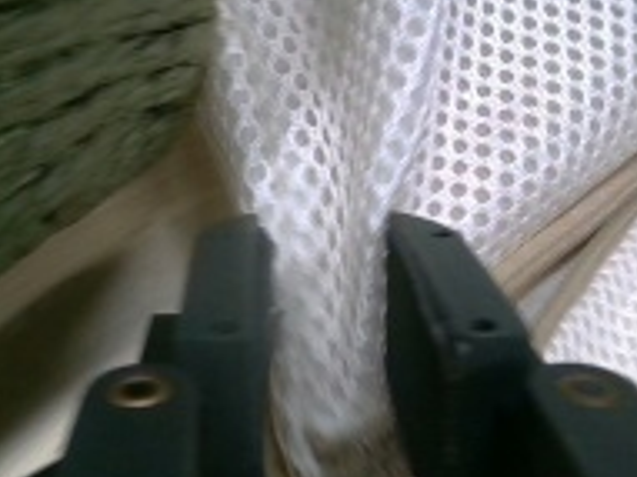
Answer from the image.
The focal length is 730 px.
The depth at point (58, 448) is 0.10 meters.
The actual distance between point (201, 365) and point (355, 45) is close to 0.06 meters.
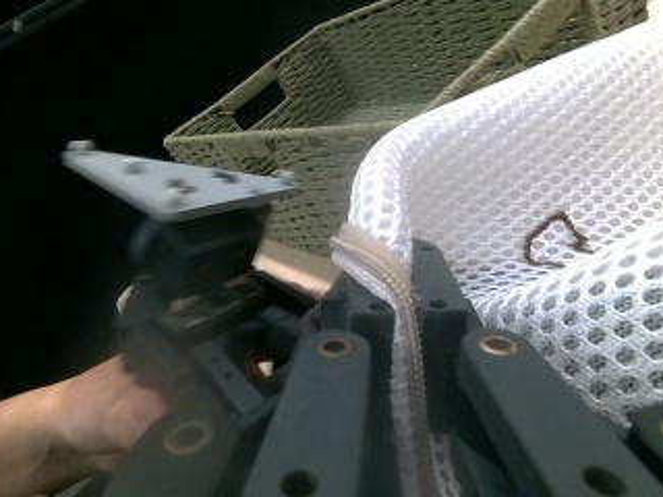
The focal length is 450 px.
The depth at point (440, 305) is 0.08 meters.
The actual distance between point (440, 305) and point (56, 52) is close to 1.24 meters.
